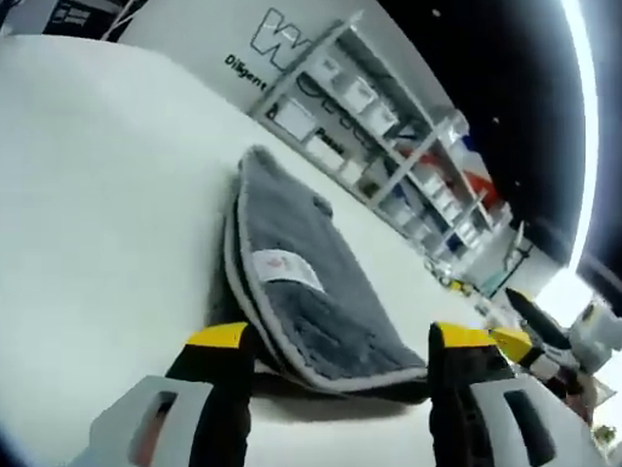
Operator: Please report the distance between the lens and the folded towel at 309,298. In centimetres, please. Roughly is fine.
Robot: 15 centimetres
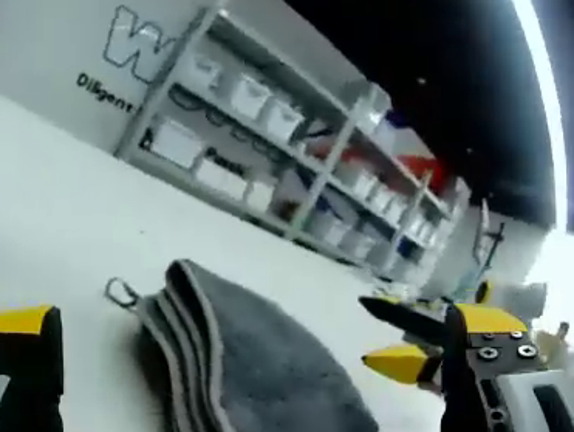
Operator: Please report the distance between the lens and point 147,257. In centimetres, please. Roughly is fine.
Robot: 42 centimetres
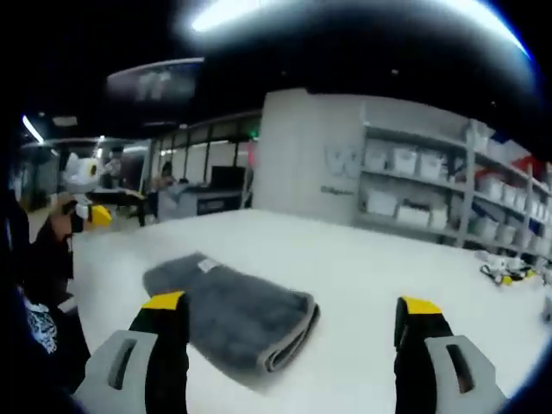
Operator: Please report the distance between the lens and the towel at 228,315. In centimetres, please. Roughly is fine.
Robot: 24 centimetres
